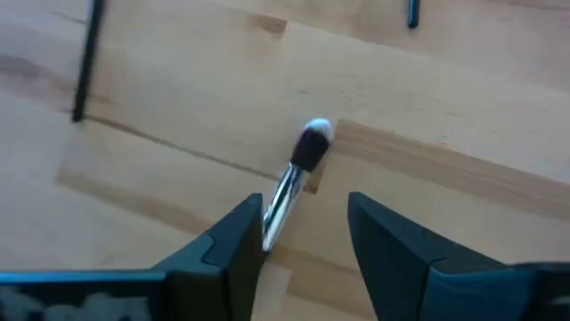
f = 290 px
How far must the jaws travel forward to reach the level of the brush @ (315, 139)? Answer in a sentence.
Measured along the approach axis, the fingertips are short of the brush @ (315, 139) by 51 millimetres.

